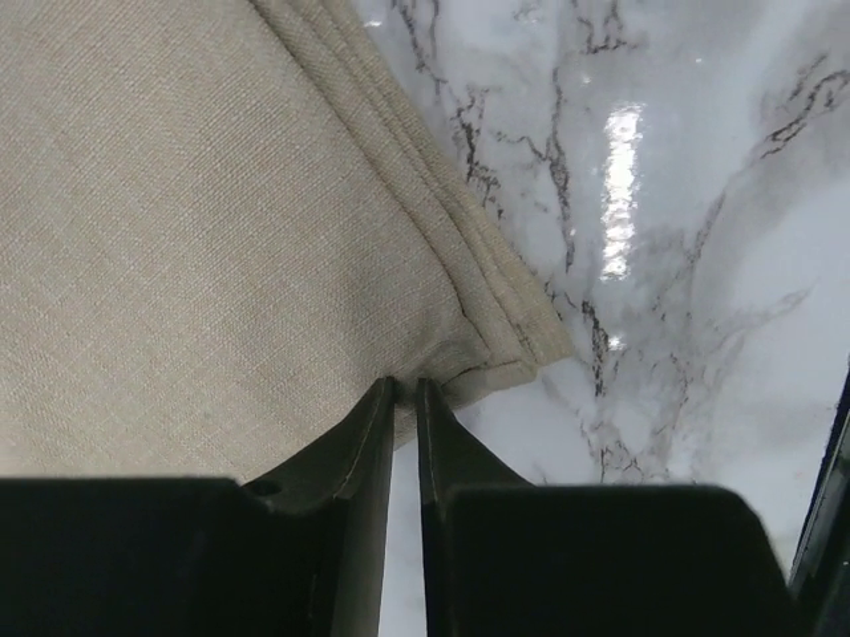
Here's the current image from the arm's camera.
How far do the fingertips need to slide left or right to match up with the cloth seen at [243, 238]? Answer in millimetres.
41 millimetres left
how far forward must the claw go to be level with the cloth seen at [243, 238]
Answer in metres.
0.022 metres
